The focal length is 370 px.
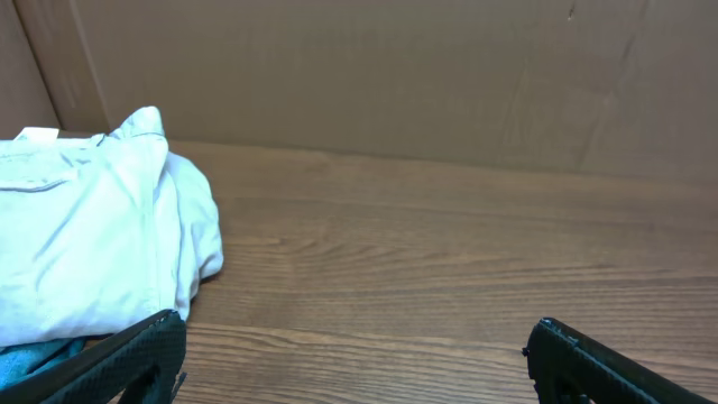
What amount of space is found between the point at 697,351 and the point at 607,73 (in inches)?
15.84

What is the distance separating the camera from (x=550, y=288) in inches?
14.37

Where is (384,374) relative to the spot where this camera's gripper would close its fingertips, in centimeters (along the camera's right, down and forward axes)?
(1.9, 9.3, 17.4)

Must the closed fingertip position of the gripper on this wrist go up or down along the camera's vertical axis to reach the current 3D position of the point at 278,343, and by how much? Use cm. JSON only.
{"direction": "down", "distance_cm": 7.7}

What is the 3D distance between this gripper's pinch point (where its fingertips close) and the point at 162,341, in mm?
47

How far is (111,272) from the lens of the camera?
0.854 feet

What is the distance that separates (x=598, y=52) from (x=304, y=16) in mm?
428

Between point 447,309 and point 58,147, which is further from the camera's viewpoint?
point 58,147

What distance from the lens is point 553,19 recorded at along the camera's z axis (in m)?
0.505

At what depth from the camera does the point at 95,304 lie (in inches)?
9.64

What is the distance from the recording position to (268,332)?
292 mm

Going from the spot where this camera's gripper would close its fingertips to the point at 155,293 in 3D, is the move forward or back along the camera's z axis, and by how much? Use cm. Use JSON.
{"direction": "forward", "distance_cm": 16.9}

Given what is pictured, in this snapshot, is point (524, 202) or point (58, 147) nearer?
point (58, 147)

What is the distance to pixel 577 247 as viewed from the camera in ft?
1.417

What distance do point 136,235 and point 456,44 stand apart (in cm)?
47.2

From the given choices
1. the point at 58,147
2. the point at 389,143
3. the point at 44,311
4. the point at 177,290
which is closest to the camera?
the point at 44,311

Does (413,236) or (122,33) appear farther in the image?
(122,33)

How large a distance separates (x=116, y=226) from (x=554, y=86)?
23.23 inches

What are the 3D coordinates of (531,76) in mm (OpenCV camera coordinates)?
(257, -190, 545)

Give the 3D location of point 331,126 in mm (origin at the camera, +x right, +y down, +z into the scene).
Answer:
(-47, -125, 597)

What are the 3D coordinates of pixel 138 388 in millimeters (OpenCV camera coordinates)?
(-50, 42, 81)

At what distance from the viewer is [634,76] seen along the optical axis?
0.539 metres

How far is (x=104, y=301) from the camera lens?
0.814ft

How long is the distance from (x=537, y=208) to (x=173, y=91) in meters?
0.582

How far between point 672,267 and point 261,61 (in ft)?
1.958

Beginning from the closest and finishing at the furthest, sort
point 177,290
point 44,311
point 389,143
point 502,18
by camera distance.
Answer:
point 44,311 → point 177,290 → point 502,18 → point 389,143

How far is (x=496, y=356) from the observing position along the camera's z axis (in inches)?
11.44
